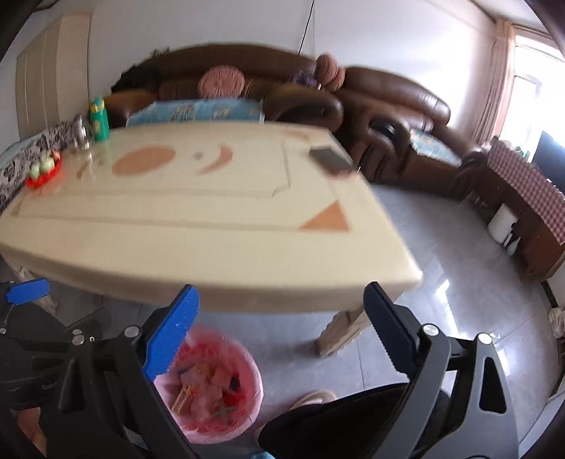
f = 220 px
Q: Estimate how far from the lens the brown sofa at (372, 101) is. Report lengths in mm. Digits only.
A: 1281
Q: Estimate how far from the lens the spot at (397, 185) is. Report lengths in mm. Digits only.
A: 1521
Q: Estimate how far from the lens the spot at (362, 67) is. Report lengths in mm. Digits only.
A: 1535
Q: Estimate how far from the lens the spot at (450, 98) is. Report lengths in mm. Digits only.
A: 1675
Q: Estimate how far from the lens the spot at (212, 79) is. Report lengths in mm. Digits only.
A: 1324
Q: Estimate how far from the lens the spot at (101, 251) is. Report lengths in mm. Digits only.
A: 281
